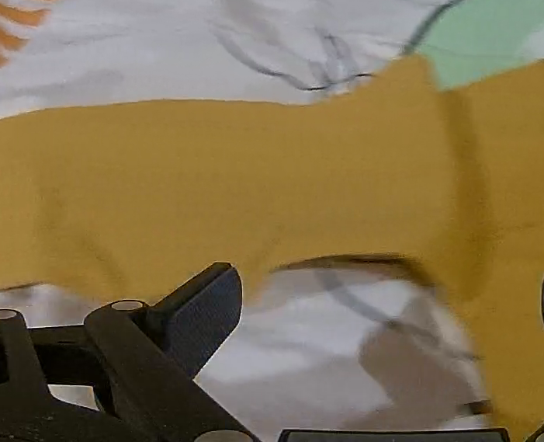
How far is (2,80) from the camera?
12.31 inches

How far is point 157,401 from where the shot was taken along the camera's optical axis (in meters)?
0.077

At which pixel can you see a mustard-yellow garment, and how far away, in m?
(260, 183), 0.232 m

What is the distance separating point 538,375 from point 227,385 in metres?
0.099

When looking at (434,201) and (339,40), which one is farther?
(339,40)

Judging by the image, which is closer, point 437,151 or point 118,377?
point 118,377

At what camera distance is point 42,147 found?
256mm

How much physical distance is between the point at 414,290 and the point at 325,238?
0.037 m

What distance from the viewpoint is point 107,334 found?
3.69 inches

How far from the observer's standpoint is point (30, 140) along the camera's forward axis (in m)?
0.259

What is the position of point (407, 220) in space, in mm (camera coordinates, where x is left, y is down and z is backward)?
(-49, 0, -208)

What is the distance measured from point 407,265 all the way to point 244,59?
0.154 m

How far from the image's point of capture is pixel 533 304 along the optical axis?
18.2 centimetres

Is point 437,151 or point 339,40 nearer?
point 437,151

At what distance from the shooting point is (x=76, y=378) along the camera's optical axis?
0.315 ft

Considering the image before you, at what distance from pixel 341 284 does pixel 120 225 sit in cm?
9.0

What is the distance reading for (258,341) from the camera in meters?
0.191

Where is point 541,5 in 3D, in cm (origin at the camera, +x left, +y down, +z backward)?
(-15.5, -12.5, -29.4)
